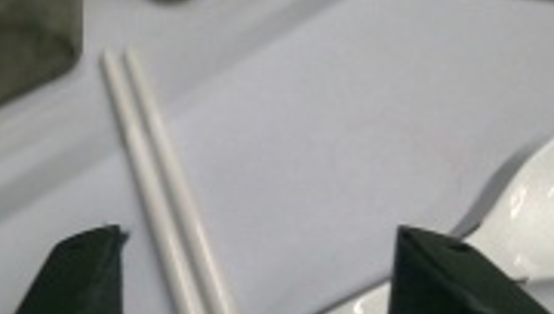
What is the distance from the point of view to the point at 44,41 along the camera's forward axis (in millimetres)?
184

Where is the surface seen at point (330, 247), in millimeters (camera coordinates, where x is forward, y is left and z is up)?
(184, -14, -25)

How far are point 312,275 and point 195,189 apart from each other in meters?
0.040

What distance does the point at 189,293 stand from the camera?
0.538ft

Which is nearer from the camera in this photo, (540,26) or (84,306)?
(84,306)

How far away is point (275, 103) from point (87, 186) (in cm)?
6.7

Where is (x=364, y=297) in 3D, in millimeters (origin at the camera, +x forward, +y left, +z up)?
(171, -22, -36)

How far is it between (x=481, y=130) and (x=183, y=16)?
0.105 m

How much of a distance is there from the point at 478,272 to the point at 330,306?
88mm

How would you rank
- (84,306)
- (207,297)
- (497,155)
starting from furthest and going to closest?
(497,155) → (207,297) → (84,306)

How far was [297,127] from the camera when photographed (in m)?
0.209

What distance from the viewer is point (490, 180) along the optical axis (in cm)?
21.4

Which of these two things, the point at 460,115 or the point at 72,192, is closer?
the point at 72,192

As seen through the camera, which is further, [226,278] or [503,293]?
[226,278]

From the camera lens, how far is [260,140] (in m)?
0.202

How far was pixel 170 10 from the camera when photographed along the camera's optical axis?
0.230m

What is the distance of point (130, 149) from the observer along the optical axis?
18.9 centimetres

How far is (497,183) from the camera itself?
214 mm

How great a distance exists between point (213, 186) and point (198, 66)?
0.048 m

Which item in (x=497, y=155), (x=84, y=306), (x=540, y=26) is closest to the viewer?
(x=84, y=306)

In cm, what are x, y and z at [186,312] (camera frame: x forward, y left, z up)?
(16.1, 2.3, -3.8)

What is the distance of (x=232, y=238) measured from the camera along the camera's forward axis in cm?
17.8
